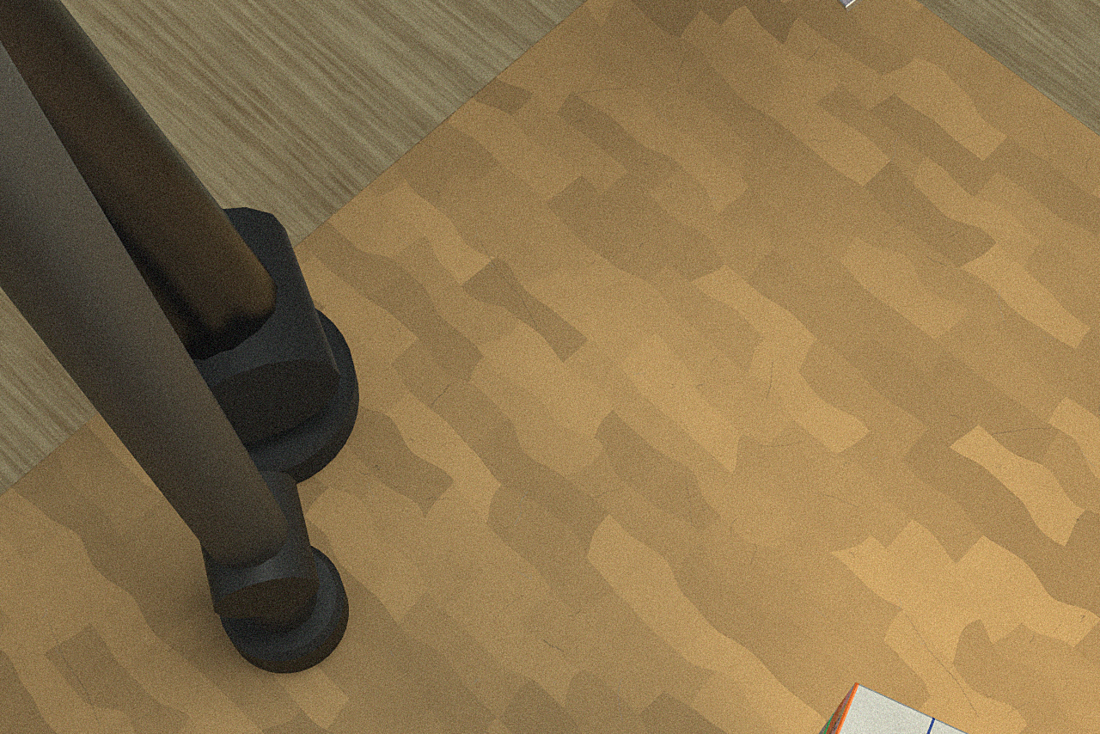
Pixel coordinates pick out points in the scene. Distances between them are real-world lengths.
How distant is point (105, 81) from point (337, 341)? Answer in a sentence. Measured point to point, point (337, 341) and point (105, 81) are 33.0 centimetres apart.
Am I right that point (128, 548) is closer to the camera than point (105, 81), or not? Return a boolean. False
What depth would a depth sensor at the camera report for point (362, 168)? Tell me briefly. The distance from the camera to point (362, 168) is 185.3 centimetres.
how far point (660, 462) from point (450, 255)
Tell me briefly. Point (660, 462) and point (450, 255) sit about 18.7 centimetres from each other.
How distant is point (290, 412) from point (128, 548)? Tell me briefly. Between point (128, 548) and point (290, 412), the distance is 13.8 centimetres.
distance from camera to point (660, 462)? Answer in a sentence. The distance between the camera and point (660, 462) comes out to 99.0 centimetres.
